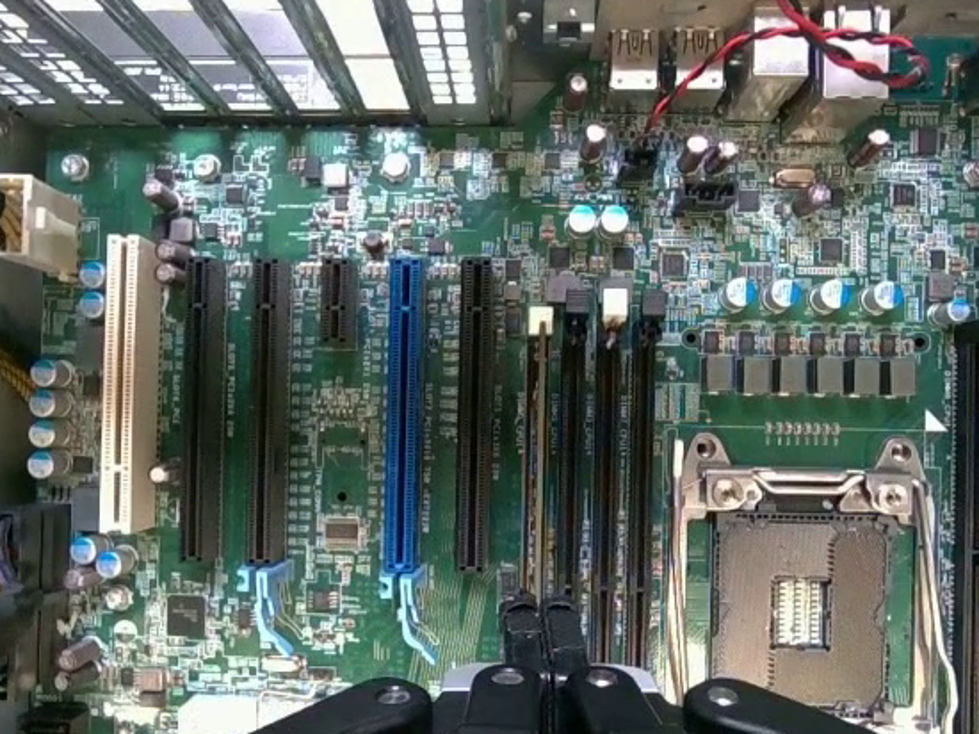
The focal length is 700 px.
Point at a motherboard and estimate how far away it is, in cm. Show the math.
Position in the image: (399, 380)
Opposite edges: (37, 458), (954, 409)
Span in the image = sqrt((954 - 37)**2 + (458 - 409)**2) = 918 px
Actual span ~ 27.3 cm
Depth = focal length * actual span / span in the image = 700 * 27.3 / 918 = 20.8 cm
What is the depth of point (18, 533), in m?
0.193
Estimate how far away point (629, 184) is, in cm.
21.0
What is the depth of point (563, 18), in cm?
18.6
